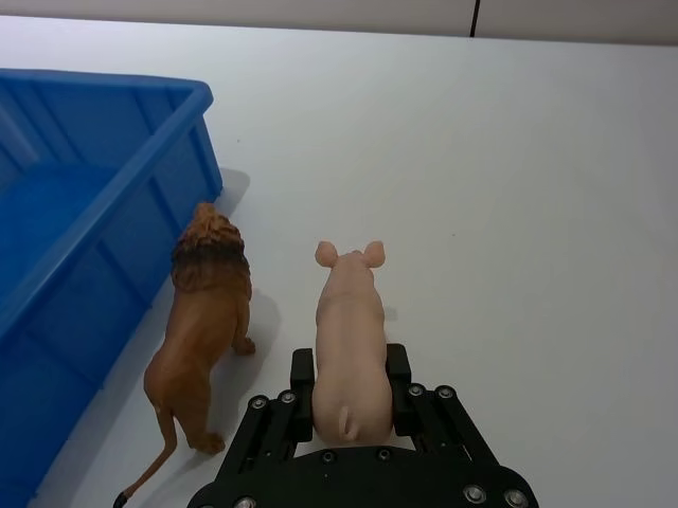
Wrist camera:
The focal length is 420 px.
Operator: Please tell me the depth of the pink pig @ (350, 316) as seen from the camera. Answer in m. Tell me briefly.
Robot: Looks like 0.161 metres.
Operator: Is the brown lion @ (208, 316) or point (291, 493) the nearer one? Answer in a sentence.
Robot: Point (291, 493) is closer to the camera.
Operator: Estimate the camera's range to the table @ (531, 159). Answer in m. Tell me briefly.
Robot: Maybe 0.298 metres.
Operator: From this vantage point, how far off is point (404, 70), in m? Answer in a sentence.
Robot: It's about 0.395 metres away.
Operator: Order point (511, 264) and point (200, 428) by distance to the camera: which is closest? Answer in a sentence.
Robot: Point (200, 428) sits closer.
Operator: Using depth, how far is the table @ (531, 159) from point (200, 428), in m? Answer in a sentence.
Robot: That's roughly 0.272 metres.
Operator: Which is farther out, point (382, 19) or point (86, 132)? Answer in a sentence.
Robot: The farther one is point (382, 19).
